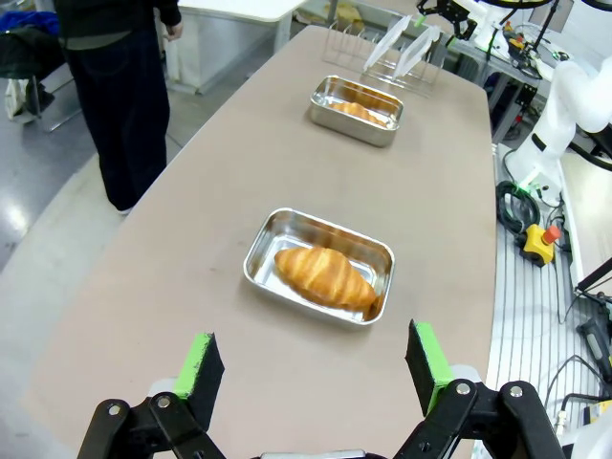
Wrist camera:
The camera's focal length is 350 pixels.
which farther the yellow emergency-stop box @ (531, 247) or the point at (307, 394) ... The yellow emergency-stop box @ (531, 247).
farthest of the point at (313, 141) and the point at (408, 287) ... The point at (313, 141).
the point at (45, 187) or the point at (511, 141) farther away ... The point at (511, 141).
